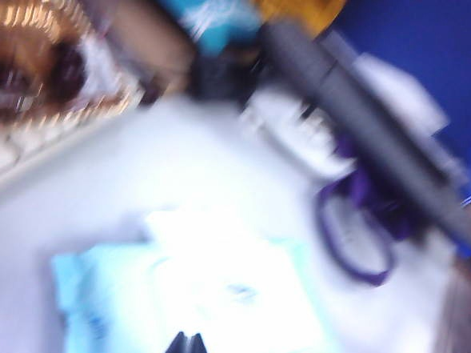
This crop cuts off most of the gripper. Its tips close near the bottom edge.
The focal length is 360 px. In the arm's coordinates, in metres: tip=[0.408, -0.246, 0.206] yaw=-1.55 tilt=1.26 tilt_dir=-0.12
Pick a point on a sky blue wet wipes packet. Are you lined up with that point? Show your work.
Sky blue wet wipes packet: at (202, 307)
Going straight down, the gripper lands: below the picture
Gap right in the picture ~ 0.048 m
Gap up in the picture ~ 0.068 m
Picture right, in the arm's axes = (cos(yaw), sin(yaw)) = (cos(-1.55), sin(-1.55)) = (0.021, -1.000)
Picture up, in the arm's axes = (-sin(yaw), cos(yaw)) = (1.000, 0.021)
Move = gap right * picture right + gap up * picture up = 0.048 * (0.021, -1.000) + 0.068 * (1.000, 0.021) = (0.069, -0.047) m
Goal = tip + move = (0.408, -0.246) + (0.069, -0.047) = (0.477, -0.293) m
Length of the move = sqrt(0.069**2 + (-0.047)**2) = 0.083 m
Lined up (within 0.02 m)? 0.083 >= 0.02, so no
